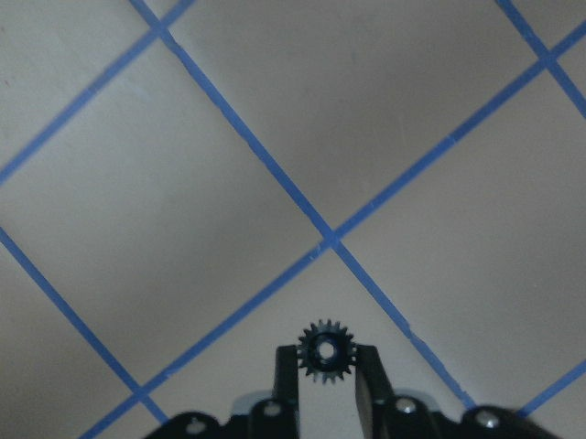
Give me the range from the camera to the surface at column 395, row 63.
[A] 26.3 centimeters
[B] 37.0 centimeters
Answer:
B
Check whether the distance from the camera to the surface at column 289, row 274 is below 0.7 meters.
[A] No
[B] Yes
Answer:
B
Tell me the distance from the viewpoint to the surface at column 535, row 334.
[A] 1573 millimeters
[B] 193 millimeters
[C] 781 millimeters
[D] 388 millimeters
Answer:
D
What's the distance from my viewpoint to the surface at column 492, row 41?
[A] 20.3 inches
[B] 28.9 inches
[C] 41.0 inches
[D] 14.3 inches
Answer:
D
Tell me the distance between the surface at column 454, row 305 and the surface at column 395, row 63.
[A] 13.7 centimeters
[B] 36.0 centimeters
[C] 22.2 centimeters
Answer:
C
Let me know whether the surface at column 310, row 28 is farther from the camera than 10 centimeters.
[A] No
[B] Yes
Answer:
B
